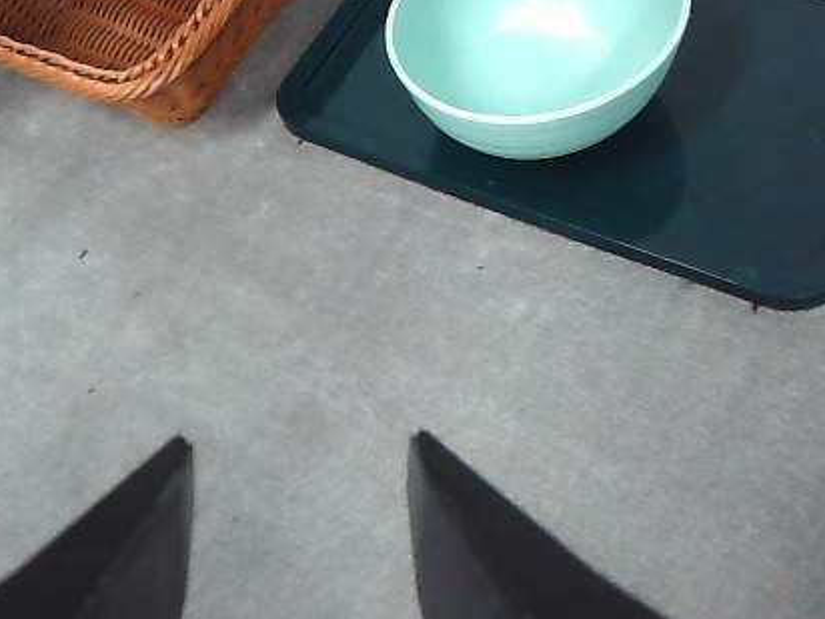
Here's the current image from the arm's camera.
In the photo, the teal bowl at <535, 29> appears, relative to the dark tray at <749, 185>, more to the left.
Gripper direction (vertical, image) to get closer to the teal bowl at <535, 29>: up.
